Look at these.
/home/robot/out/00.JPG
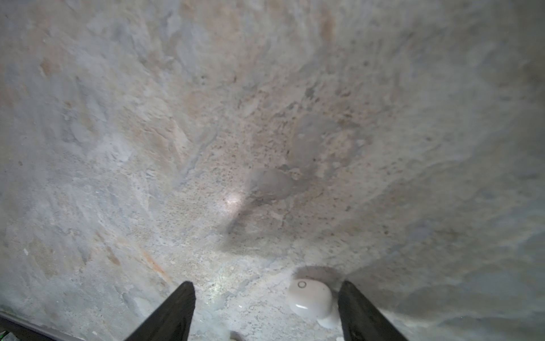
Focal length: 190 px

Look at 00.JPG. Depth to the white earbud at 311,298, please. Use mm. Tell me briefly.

93 mm or so.

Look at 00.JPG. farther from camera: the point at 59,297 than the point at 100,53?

Yes.

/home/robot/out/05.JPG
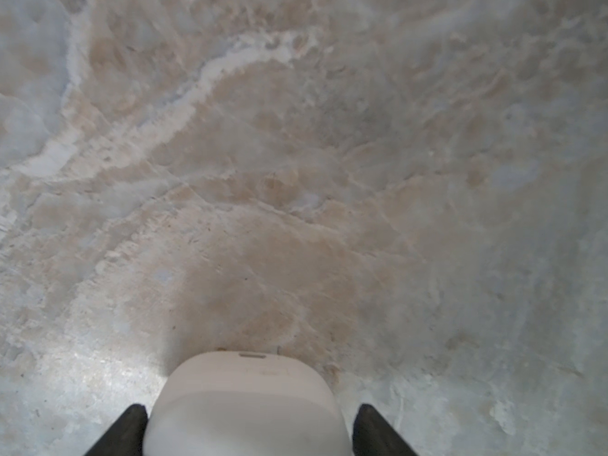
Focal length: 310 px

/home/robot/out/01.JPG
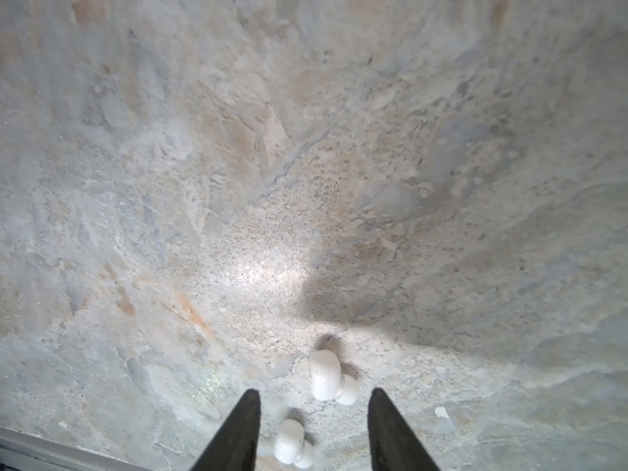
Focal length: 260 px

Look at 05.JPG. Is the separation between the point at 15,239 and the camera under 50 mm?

No.

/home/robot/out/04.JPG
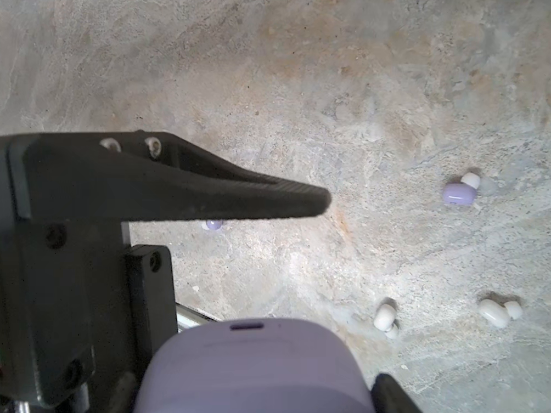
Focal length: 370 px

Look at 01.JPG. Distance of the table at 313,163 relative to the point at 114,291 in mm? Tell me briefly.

I'd say 129 mm.

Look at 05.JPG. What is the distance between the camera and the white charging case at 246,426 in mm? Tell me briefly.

It's about 75 mm away.

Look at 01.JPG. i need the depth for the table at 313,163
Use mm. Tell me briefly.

I'd estimate 100 mm.

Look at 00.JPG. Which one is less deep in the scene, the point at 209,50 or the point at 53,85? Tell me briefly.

The point at 209,50 is closer to the camera.

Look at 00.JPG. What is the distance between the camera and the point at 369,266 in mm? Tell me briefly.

86 mm, roughly.

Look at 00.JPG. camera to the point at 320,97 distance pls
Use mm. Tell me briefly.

Estimated at 69 mm.

